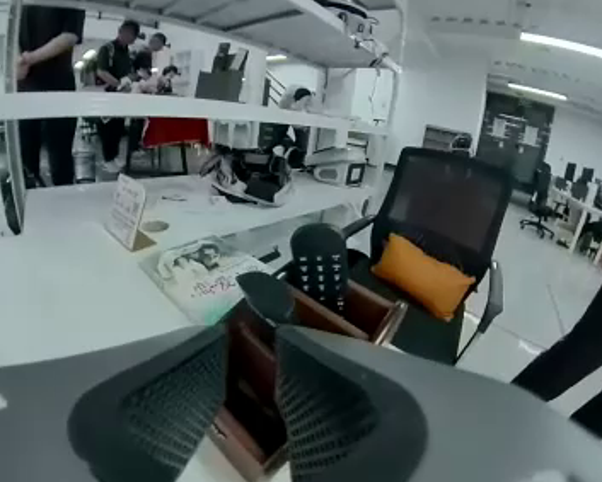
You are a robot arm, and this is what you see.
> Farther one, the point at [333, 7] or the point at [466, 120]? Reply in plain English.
Depth comparison of the point at [333, 7] and the point at [466, 120]: the farther is the point at [466, 120].
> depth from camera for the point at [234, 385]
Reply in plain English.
The camera is separated from the point at [234, 385] by 21.0cm.
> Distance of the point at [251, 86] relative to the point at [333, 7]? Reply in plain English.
Measured in 3D, the distance from the point at [333, 7] to the point at [251, 86] is 308.1cm.
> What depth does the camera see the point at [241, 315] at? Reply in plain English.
The point at [241, 315] has a depth from the camera of 20.1cm.
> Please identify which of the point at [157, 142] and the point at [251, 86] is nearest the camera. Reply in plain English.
In the comparison between the point at [157, 142] and the point at [251, 86], the closer to the camera is the point at [157, 142].
